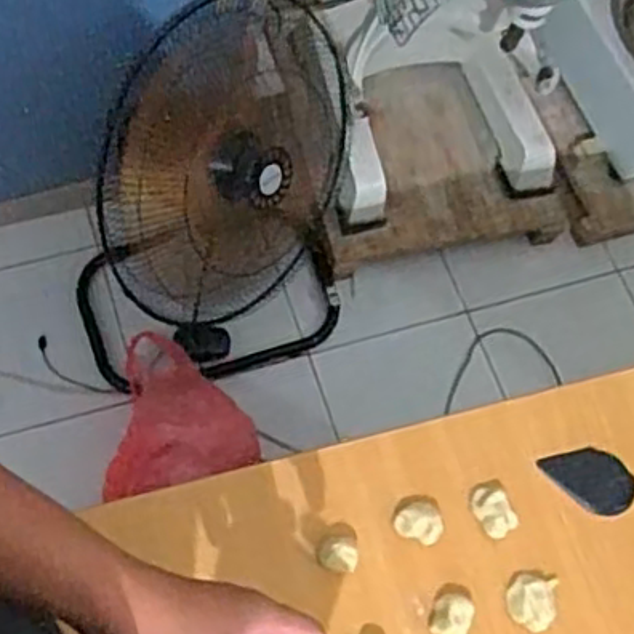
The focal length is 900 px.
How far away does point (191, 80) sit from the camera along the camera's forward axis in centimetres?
134.4

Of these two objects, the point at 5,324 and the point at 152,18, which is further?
the point at 5,324

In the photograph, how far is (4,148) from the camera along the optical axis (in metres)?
1.435

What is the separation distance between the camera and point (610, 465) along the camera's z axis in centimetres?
80.7

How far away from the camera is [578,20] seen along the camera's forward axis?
156.8cm

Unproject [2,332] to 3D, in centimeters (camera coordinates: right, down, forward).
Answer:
(-55.6, 2.7, 153.1)

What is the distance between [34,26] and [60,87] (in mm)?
127

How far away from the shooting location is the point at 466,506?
2.502 feet

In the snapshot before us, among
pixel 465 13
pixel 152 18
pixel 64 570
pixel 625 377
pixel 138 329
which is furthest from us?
pixel 465 13

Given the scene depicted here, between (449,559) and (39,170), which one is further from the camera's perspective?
(39,170)

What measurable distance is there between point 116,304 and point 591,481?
911 mm

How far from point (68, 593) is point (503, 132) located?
1.487 metres

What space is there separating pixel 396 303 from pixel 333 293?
11.8 cm

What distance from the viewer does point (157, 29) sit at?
125.7cm

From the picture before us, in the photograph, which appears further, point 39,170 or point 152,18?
point 39,170

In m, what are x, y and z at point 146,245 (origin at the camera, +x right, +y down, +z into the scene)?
(-0.307, -0.128, 1.585)

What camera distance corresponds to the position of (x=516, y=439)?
79.3cm

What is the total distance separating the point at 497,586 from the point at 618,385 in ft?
0.687

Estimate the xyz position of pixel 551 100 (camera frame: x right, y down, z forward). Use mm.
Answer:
(446, -422, 1814)

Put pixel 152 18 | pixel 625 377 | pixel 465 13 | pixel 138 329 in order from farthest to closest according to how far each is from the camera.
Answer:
pixel 465 13
pixel 138 329
pixel 152 18
pixel 625 377

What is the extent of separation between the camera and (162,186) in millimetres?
1493

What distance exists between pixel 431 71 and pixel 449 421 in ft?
3.820

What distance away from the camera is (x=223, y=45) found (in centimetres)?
128.1
